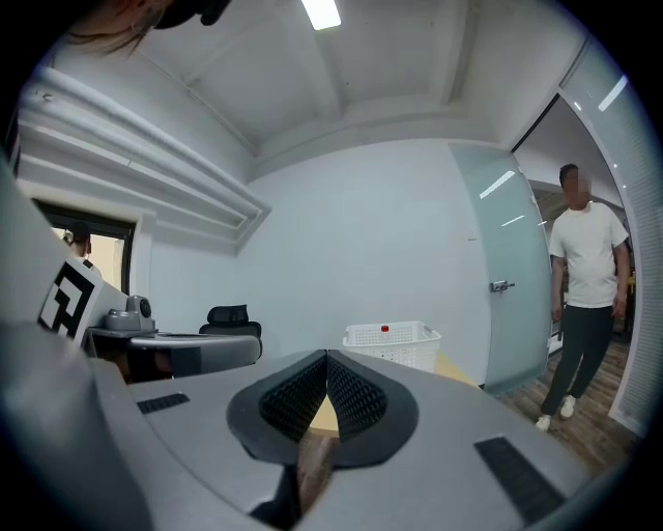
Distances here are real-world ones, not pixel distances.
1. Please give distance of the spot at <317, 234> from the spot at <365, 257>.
1.5 feet.
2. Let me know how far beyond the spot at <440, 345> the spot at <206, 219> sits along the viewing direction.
0.7 feet.
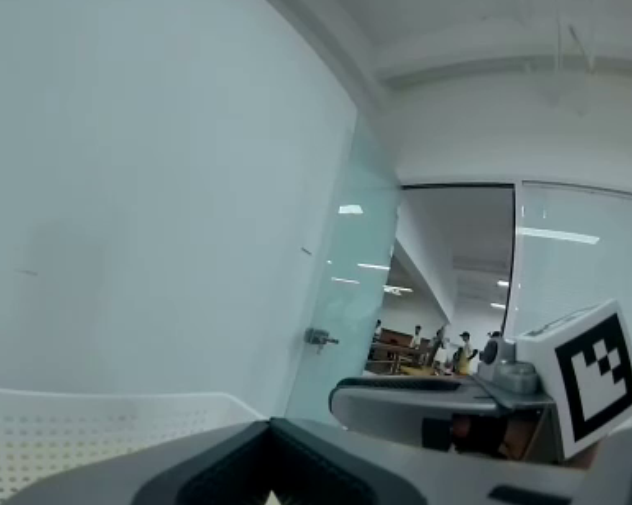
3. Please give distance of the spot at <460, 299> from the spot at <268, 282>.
15.6 feet.
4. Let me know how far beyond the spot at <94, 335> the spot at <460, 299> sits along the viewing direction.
13.6 feet.
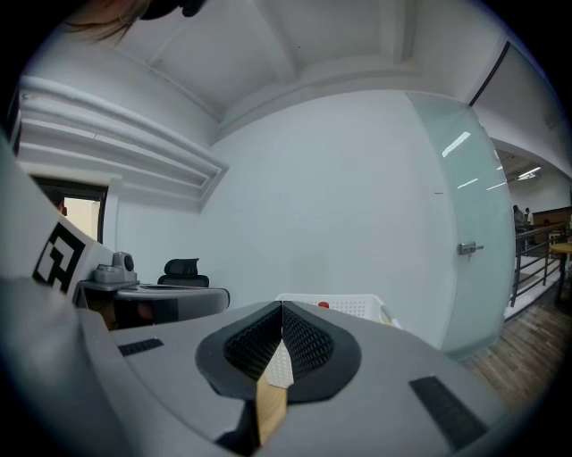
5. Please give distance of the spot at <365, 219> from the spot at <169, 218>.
6.0 feet.
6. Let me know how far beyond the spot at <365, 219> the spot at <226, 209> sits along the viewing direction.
1.5 feet.
